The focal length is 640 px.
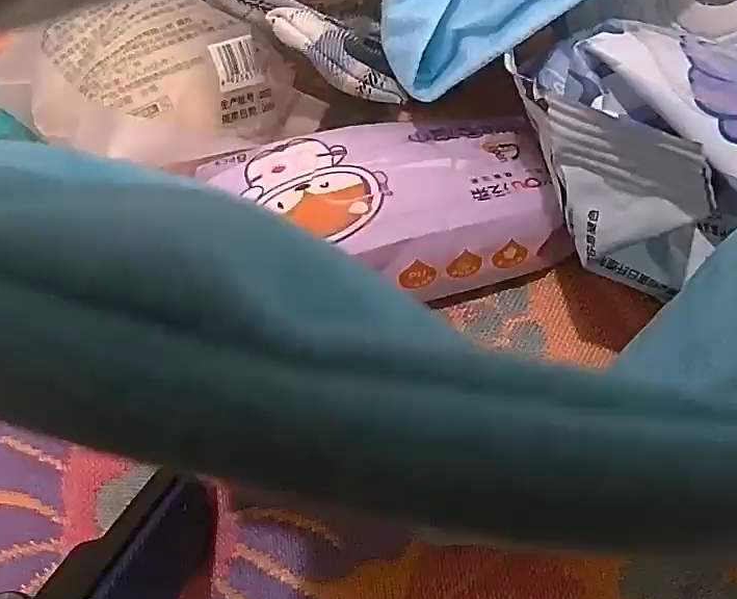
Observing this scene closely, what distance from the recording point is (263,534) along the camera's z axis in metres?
0.11

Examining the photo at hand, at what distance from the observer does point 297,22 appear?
5.41 inches

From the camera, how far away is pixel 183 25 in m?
0.14

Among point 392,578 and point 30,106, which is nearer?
point 392,578

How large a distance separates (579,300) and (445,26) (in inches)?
2.52

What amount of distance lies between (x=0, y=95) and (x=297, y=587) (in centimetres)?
15.0

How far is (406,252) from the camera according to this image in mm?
122

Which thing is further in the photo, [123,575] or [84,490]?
[84,490]

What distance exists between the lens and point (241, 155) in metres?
0.14

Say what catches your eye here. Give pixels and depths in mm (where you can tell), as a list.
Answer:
- teal drawstring pouch (313, 353)
- purple wipes pack (374, 209): 126 mm

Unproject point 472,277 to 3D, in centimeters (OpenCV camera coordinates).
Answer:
(2.1, -0.5, 12.8)

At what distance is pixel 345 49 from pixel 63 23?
0.08 metres

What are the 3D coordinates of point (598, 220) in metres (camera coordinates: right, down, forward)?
(0.041, -0.014, 0.109)

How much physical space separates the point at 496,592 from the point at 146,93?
5.04 inches

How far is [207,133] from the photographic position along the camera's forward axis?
13.9 cm

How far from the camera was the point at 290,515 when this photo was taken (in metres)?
0.11

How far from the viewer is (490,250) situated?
0.13m

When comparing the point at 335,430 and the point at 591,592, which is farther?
the point at 591,592
